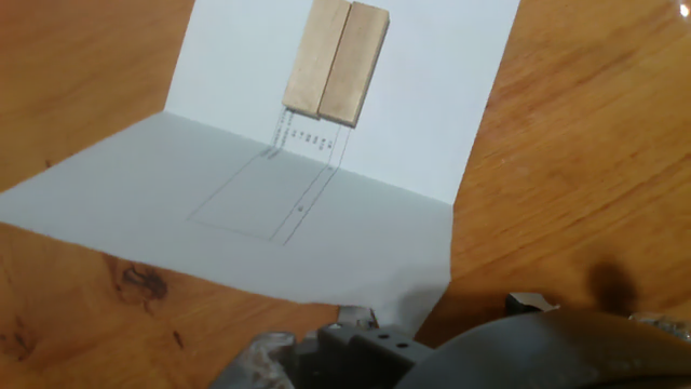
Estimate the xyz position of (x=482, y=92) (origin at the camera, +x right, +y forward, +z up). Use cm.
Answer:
(8.5, 32.2, 6.9)

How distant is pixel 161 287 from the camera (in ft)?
1.121

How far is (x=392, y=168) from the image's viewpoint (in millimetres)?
327

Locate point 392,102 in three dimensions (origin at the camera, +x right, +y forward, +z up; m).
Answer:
(0.027, 0.327, 0.064)

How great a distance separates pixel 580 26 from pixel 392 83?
126mm

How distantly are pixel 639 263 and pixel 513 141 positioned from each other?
11.0 centimetres

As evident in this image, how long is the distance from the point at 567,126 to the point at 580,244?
76 millimetres

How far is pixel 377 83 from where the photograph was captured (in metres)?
0.328

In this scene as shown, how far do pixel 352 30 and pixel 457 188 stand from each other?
12.3 cm

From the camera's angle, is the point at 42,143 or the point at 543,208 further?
the point at 42,143

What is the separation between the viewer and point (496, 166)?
12.64 inches

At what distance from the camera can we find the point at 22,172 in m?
0.352

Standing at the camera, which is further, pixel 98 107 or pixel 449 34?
pixel 98 107

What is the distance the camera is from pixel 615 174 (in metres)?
0.314

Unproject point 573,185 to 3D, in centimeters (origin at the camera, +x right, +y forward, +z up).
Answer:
(14.2, 31.6, 0.8)

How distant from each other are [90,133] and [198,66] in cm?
9.1

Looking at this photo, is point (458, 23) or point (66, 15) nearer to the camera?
point (458, 23)

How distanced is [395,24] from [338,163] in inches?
3.96

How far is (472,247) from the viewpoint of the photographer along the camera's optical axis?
322mm

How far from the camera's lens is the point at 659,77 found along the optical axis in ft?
1.025

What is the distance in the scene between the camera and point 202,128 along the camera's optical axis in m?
0.335
